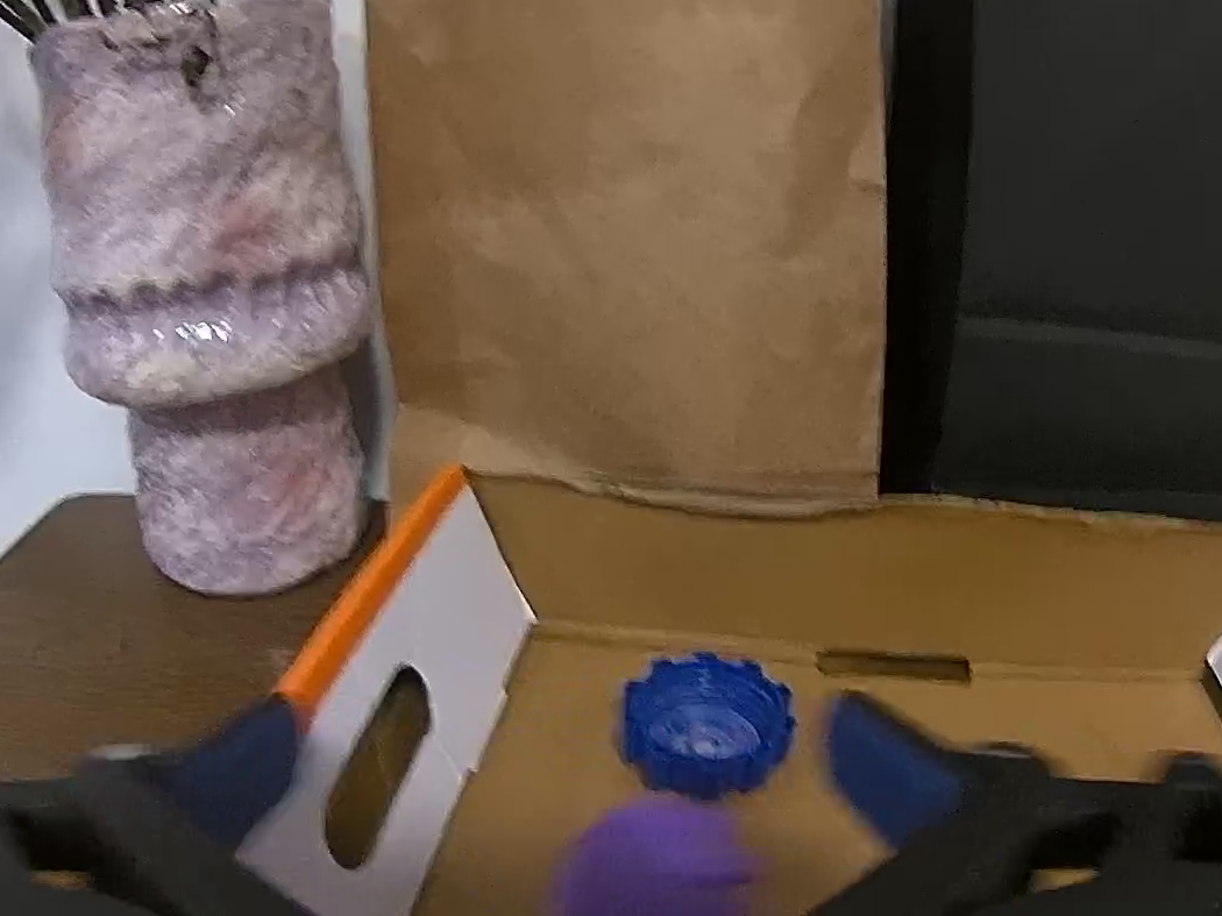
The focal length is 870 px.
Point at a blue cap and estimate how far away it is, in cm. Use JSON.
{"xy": [707, 721], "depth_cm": 25.7}
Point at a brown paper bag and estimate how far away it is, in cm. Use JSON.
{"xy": [627, 200], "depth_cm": 31.3}
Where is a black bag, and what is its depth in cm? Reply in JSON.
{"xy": [1174, 200], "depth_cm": 24.3}
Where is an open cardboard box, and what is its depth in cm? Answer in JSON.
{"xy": [895, 579], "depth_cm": 29.0}
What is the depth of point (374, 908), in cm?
19.8
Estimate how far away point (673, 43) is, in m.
0.29
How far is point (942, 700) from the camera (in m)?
0.29
